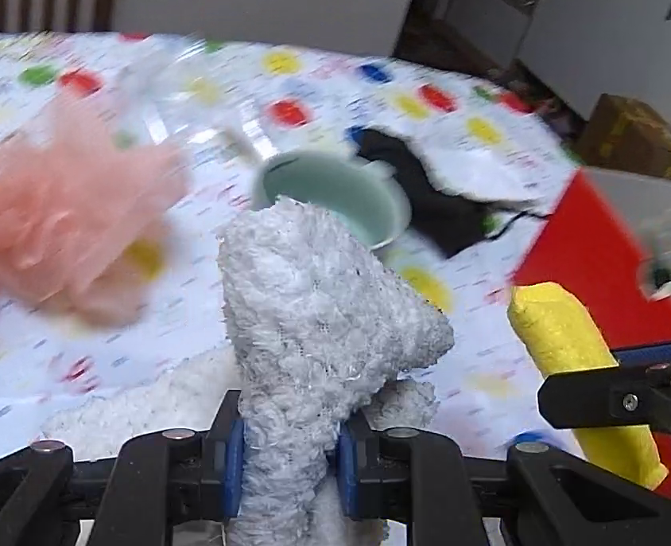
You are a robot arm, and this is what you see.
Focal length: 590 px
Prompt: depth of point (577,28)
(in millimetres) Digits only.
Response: 2313

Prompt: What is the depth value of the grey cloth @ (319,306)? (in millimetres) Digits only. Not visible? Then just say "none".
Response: 124

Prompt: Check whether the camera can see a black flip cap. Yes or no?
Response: no

